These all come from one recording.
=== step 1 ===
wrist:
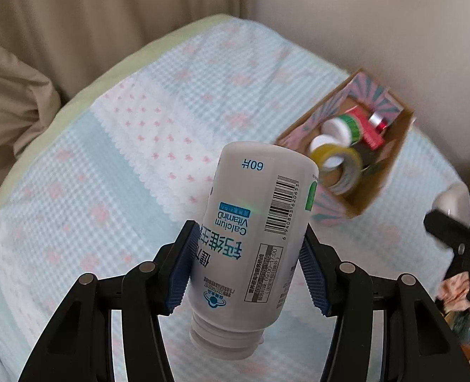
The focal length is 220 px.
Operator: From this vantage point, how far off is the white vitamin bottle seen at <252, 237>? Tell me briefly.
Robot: Approximately 3 inches.
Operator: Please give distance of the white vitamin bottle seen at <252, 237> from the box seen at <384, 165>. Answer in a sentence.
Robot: That's roughly 14 inches.
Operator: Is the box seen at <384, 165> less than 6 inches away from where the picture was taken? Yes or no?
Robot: No
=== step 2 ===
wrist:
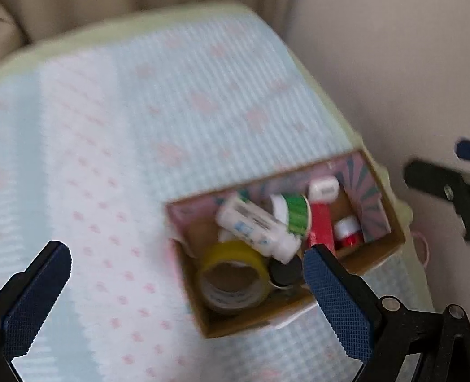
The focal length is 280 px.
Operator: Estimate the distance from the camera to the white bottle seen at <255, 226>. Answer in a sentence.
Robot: The depth is 13 inches.
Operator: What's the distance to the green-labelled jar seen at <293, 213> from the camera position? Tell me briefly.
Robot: Maybe 15 inches.
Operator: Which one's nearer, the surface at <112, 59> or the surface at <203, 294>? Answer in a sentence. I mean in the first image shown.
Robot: The surface at <203, 294> sits closer.
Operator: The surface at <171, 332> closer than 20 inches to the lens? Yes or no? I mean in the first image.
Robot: Yes
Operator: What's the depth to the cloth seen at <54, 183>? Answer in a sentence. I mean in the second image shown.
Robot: The cloth seen at <54, 183> sits about 15 inches away.
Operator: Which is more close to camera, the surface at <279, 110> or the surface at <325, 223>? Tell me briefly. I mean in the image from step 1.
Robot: the surface at <325, 223>
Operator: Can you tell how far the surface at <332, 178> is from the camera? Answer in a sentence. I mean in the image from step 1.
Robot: It's roughly 15 inches from the lens.
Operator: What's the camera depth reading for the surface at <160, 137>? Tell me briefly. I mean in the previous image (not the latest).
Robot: Around 16 inches.
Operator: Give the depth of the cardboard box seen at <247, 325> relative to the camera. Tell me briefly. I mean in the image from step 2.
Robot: Looks like 11 inches.
